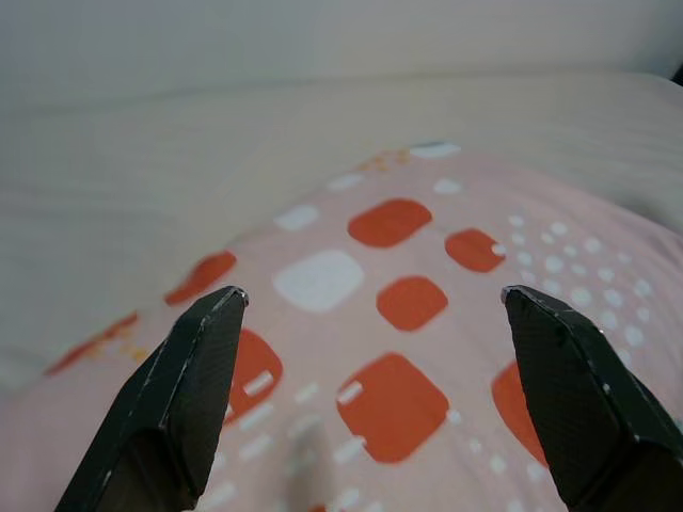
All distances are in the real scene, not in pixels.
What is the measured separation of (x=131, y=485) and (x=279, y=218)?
0.297m

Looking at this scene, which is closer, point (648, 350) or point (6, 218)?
point (648, 350)

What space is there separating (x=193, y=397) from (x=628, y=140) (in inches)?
38.31

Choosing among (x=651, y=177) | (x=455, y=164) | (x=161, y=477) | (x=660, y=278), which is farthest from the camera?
(x=651, y=177)

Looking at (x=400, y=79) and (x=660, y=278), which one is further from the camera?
(x=400, y=79)

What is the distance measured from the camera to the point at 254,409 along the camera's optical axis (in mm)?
231

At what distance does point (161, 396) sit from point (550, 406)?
0.234ft

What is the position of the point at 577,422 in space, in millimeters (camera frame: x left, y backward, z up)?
(-40, -75, -29)

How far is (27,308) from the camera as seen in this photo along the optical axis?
1.481 feet

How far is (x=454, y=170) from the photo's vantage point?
40.7 centimetres

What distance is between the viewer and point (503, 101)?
0.850 m

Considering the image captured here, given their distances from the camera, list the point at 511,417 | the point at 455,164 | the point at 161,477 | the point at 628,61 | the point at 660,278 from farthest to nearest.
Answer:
the point at 628,61, the point at 455,164, the point at 660,278, the point at 511,417, the point at 161,477

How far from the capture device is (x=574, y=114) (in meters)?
0.853

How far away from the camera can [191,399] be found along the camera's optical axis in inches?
2.94

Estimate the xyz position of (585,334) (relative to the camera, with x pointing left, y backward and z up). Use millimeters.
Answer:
(-44, -80, -15)

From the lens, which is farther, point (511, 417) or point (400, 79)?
point (400, 79)

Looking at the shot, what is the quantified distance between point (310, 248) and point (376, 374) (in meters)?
0.108

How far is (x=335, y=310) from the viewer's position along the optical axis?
0.272 metres

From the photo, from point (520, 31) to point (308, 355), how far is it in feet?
2.877

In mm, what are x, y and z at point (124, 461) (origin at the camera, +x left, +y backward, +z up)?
(32, -61, -29)

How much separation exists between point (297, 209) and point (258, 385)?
16.2cm

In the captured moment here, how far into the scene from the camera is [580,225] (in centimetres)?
35.6

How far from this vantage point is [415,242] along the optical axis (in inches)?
12.51
